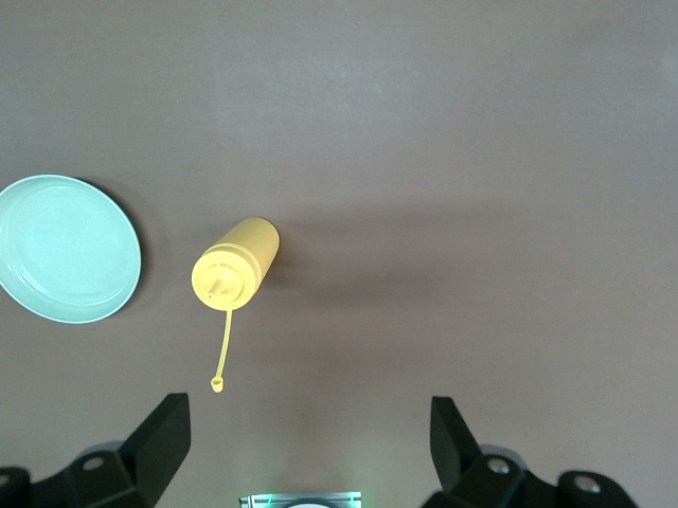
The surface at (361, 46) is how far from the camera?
About 0.485 metres
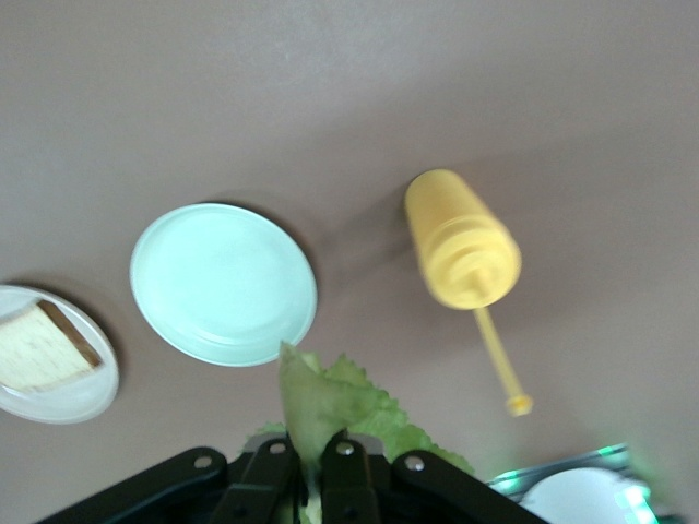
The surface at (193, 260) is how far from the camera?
About 0.464 metres
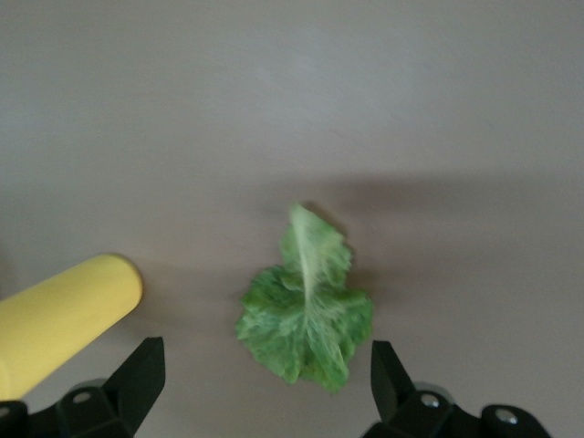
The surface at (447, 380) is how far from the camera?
About 0.313 metres
